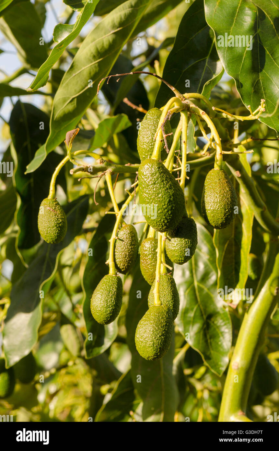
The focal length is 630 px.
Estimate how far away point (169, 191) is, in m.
0.686
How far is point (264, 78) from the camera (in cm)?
84.4
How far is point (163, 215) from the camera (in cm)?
68.9
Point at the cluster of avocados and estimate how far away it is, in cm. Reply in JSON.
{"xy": [162, 224], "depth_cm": 69.7}
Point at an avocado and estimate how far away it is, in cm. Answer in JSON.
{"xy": [160, 196], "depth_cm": 68.7}
